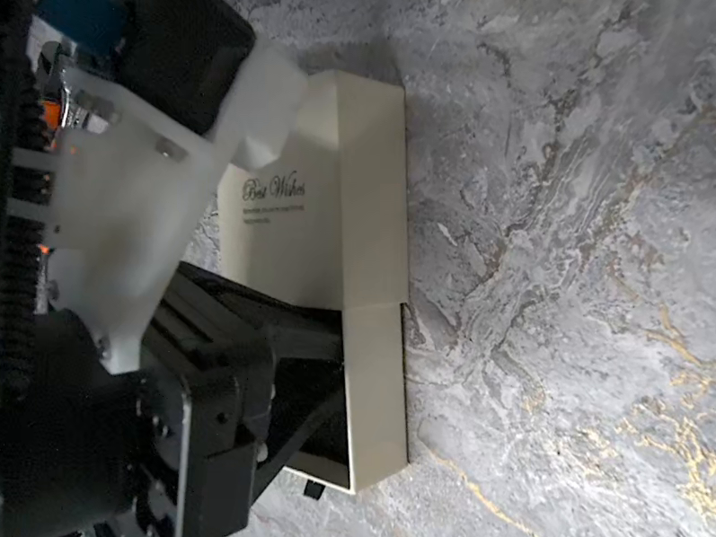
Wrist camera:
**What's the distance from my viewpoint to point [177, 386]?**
Around 6.1 inches.

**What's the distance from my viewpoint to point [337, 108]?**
Around 8.5 inches.

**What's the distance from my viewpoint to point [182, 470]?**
Around 6.1 inches.

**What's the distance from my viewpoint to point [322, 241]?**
Around 8.8 inches.

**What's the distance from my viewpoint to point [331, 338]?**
Around 8.9 inches.

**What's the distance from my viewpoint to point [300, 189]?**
Around 9.2 inches.

